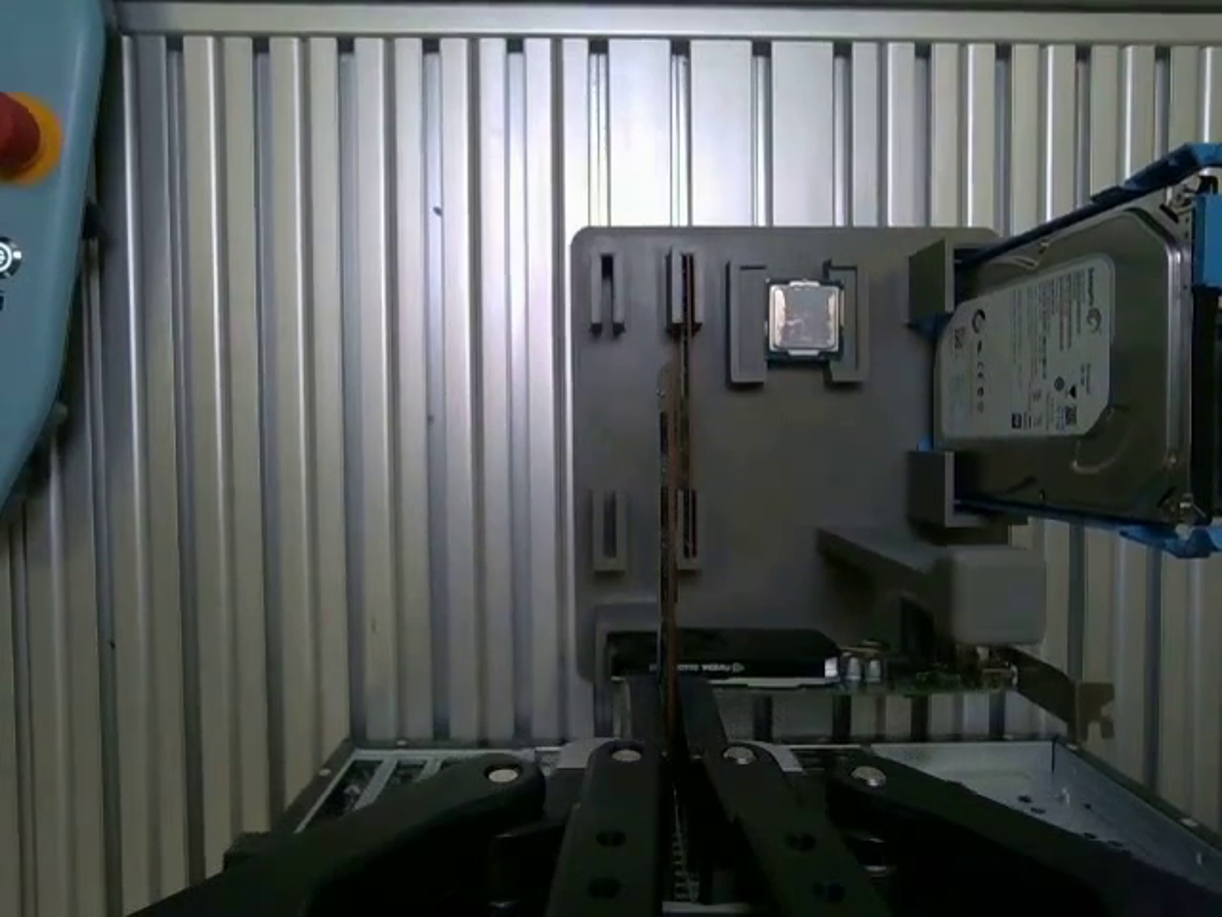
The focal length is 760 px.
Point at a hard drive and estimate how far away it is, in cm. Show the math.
Position in the image: (1075, 363)
Opposite edges: (1075, 226), (1075, 514)
Span in the image = 514 - 226 = 288 px
Real span ≈ 9.9 cm
Depth = focal length * real span / span in the image = 760 * 9.9 / 288 = 26.1 cm
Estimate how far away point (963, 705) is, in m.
0.37
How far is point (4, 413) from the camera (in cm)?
31.7
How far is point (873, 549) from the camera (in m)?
0.30
